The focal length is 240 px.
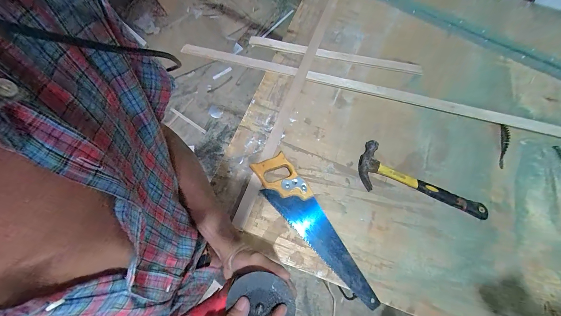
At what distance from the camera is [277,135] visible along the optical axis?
0.66 meters

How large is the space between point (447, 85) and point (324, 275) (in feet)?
2.22

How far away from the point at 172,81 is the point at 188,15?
88.28 inches

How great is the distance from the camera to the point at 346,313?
1187 millimetres

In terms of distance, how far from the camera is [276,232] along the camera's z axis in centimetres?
55.9

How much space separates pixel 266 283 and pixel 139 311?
0.483 feet

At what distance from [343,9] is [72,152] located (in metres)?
0.88

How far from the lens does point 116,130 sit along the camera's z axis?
22.6 cm

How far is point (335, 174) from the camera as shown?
61.9 centimetres

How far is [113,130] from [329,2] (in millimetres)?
834

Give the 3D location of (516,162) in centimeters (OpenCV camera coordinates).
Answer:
(64.2, 1.3, 65.0)

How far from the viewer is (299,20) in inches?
31.45

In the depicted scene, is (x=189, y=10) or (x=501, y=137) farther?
(x=189, y=10)

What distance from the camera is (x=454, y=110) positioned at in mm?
685

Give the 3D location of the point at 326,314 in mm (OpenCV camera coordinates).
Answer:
(230, 787, 1196)

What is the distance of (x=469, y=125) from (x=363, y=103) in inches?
11.85

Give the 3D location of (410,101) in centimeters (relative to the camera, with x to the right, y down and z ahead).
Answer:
(38.1, -16.7, 69.9)

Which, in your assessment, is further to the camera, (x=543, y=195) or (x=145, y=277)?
(x=543, y=195)

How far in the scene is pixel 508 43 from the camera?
771mm

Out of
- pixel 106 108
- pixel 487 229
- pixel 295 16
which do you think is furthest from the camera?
pixel 295 16

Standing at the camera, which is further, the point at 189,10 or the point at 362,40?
the point at 189,10

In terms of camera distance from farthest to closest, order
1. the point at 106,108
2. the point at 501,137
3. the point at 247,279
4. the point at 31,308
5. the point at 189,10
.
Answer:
the point at 189,10 > the point at 501,137 > the point at 247,279 > the point at 106,108 > the point at 31,308

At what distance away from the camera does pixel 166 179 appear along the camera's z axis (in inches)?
12.91
